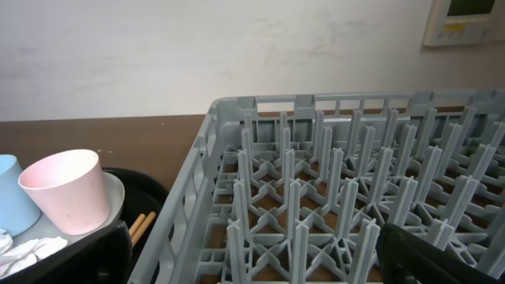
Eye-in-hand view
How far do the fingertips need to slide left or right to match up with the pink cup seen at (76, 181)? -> To line the gripper up with the pink cup seen at (76, 181), it needs to move 18.5cm left.
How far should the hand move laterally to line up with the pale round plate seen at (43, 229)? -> With respect to the gripper tips, the lateral displacement of the pale round plate seen at (43, 229) is 26.7cm left.
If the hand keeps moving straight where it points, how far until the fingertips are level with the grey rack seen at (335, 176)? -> Projected onto the approach axis, the distance from the fingertips to the grey rack seen at (335, 176) comes to 19.0cm.
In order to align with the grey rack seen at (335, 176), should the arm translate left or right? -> The side of the gripper that the grey rack seen at (335, 176) is on is the right.
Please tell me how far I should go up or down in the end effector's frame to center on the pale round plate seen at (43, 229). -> The gripper's vertical error to the pale round plate seen at (43, 229), expressed in its own frame, is 16.8cm down.
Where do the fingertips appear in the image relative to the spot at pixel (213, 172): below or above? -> In the image, the fingertips are below the spot at pixel (213, 172).
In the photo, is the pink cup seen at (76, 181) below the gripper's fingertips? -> No.
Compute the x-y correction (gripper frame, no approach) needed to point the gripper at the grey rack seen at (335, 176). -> The alignment correction needed for the grey rack seen at (335, 176) in the tool frame is 10.1cm right and 9.4cm down.
